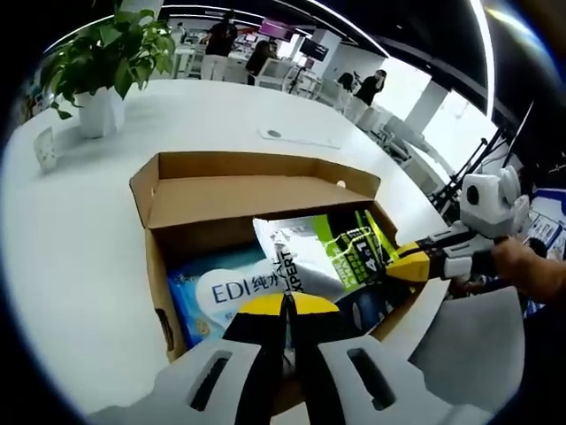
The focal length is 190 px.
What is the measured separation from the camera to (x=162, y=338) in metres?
0.124

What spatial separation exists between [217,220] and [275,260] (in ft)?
0.195

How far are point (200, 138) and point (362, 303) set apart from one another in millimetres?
416

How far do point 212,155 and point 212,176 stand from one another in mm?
33

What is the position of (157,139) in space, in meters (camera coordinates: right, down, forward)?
(-0.283, -0.153, 0.306)

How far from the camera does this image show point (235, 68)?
6.988ft

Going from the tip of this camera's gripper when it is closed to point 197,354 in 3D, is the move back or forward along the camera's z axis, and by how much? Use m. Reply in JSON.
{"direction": "back", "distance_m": 0.077}

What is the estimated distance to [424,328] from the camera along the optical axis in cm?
24.1

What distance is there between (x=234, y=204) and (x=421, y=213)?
2.138 ft

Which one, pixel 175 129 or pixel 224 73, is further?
pixel 224 73

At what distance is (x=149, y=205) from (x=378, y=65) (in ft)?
21.752

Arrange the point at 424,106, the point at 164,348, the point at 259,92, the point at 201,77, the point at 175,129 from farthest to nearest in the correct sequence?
the point at 424,106 > the point at 201,77 > the point at 259,92 > the point at 175,129 > the point at 164,348

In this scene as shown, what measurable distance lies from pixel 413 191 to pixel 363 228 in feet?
2.179

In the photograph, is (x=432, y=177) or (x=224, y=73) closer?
(x=432, y=177)

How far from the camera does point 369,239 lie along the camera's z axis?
18.2 cm

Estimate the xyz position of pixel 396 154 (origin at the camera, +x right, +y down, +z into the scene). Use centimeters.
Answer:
(237.5, -125.3, 353.0)

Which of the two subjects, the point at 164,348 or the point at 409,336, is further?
the point at 409,336

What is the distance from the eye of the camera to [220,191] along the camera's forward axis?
209mm

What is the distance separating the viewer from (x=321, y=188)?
0.292 meters

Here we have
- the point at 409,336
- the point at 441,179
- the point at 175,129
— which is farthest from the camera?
the point at 441,179

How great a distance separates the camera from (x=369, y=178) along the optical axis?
283 millimetres

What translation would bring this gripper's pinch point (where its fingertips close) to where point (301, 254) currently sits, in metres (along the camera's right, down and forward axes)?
(0.011, -0.017, 0.016)

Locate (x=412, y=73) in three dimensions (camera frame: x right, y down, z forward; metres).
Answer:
(3.481, -3.877, 3.325)

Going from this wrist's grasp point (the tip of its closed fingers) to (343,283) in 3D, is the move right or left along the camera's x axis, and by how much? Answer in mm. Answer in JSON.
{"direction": "right", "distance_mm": 47}

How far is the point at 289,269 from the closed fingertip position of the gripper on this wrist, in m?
0.010

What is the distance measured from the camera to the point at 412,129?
3.652 metres

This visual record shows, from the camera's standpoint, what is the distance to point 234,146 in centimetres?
38.2
